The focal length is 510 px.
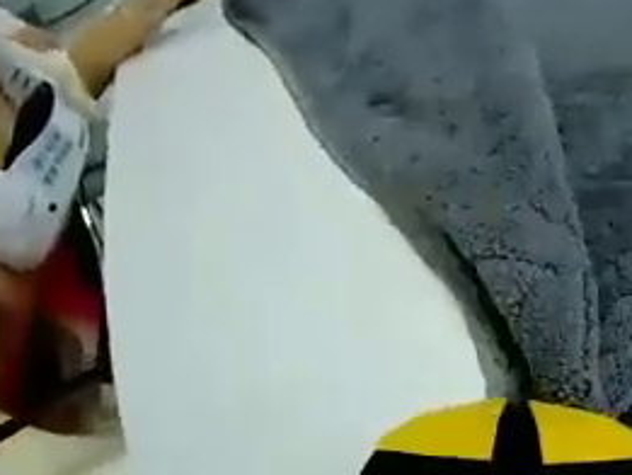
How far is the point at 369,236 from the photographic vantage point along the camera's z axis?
0.184 m

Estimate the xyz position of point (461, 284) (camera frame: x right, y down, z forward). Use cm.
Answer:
(4.4, 1.5, 15.3)

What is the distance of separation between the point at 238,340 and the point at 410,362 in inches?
2.38

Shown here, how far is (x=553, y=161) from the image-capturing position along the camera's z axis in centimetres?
16.9

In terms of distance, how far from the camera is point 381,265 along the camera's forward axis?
0.172 metres

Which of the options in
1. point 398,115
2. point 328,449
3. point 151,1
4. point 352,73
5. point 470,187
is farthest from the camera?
point 151,1

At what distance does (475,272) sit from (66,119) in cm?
29.1

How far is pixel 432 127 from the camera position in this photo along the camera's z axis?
0.717 ft

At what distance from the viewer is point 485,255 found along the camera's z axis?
0.498 ft

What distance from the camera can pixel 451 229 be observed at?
0.167 m

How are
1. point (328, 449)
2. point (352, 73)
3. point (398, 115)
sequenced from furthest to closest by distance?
point (352, 73) → point (398, 115) → point (328, 449)

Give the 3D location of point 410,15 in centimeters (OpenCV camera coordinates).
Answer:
(5.7, -14.8, 31.9)

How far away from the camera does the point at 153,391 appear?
6.61 inches

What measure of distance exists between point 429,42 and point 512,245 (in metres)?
0.174

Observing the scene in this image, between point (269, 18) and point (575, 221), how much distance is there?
14.15 inches

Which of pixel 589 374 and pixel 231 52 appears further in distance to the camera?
pixel 231 52

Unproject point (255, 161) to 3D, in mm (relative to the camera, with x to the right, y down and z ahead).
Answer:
(-31, -36, 254)

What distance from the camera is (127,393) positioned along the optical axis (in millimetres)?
172

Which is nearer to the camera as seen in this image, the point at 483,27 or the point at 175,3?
the point at 483,27

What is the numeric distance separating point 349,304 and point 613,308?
0.081 metres

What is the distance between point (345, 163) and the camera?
223 mm

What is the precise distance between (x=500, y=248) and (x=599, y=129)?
2.72 inches

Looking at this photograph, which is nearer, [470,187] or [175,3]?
[470,187]
